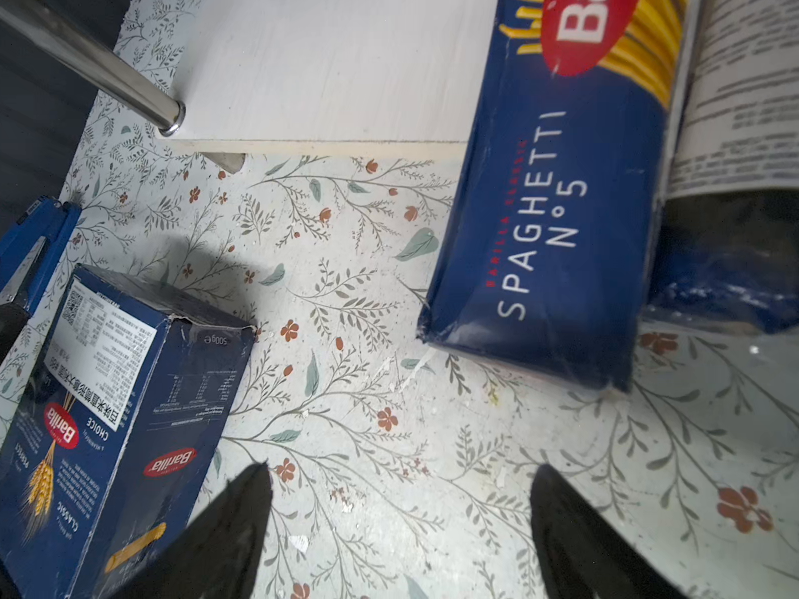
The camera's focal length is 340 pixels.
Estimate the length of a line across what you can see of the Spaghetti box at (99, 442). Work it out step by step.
Actual size ≈ 15.4 cm
Edges: (17, 408), (201, 484)
Size in pixels = sqrt((201 - 17)^2 + (484 - 408)^2) = 199 px
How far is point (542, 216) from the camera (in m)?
0.110
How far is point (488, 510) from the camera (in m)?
0.191
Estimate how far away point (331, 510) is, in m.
0.224
